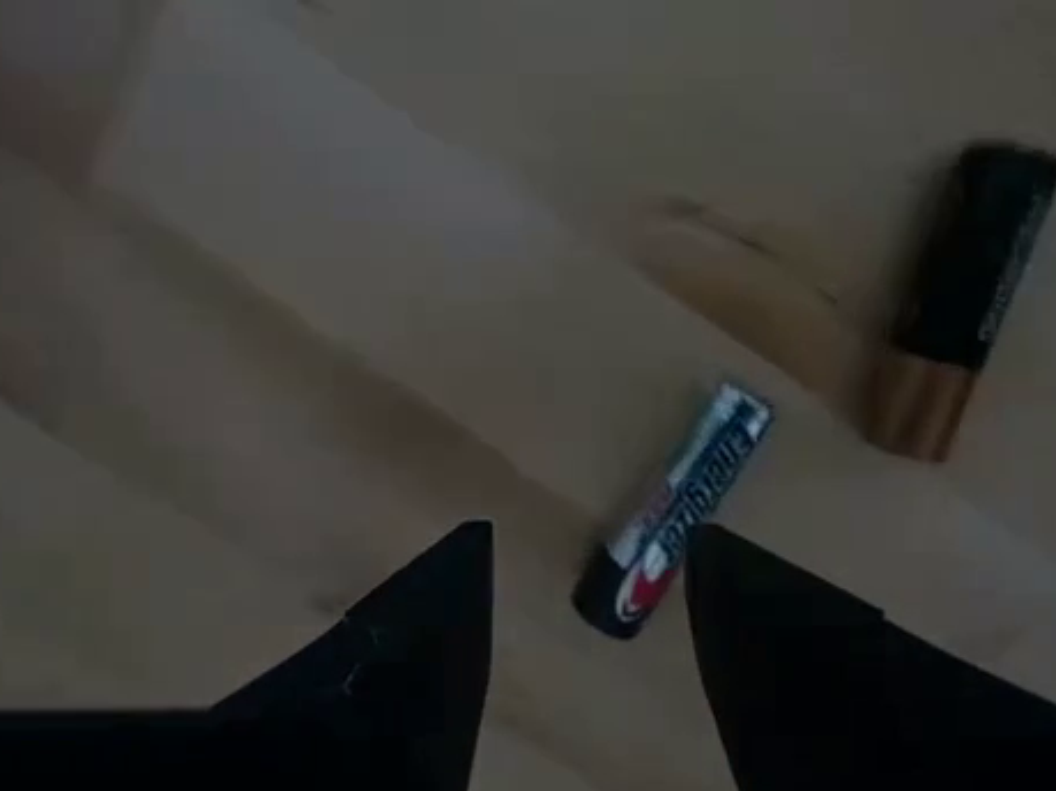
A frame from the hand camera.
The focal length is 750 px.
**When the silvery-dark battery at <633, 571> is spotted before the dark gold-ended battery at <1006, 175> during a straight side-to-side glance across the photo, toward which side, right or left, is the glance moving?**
right

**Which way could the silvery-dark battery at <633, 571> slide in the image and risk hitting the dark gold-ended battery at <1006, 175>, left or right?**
right

